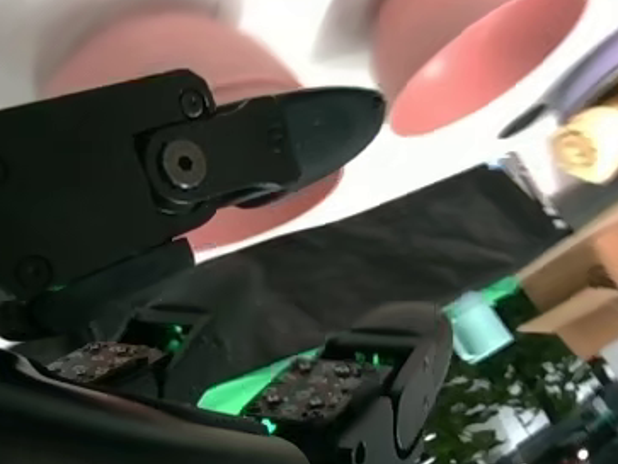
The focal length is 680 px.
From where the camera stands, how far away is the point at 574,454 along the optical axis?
15.900 ft

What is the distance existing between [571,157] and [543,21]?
12.11 inches

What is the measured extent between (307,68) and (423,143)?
9.41 inches

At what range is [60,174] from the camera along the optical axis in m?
0.083

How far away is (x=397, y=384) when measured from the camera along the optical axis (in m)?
0.127

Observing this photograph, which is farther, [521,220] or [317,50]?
[521,220]

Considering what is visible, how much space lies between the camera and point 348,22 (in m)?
0.359

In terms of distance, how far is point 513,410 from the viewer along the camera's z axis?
3.856m

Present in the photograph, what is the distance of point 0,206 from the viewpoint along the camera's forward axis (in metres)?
0.077

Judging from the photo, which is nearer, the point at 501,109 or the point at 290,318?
the point at 501,109

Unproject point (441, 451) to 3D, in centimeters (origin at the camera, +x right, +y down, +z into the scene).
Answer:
(77.1, 127.5, 380.0)

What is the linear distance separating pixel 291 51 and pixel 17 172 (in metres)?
0.296

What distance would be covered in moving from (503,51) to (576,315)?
1.686 meters

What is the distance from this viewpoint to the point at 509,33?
36.5cm

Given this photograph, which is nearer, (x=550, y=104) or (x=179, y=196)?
(x=179, y=196)

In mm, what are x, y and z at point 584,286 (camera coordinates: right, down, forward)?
(774, 153, 1854)

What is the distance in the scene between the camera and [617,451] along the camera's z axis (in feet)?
15.408
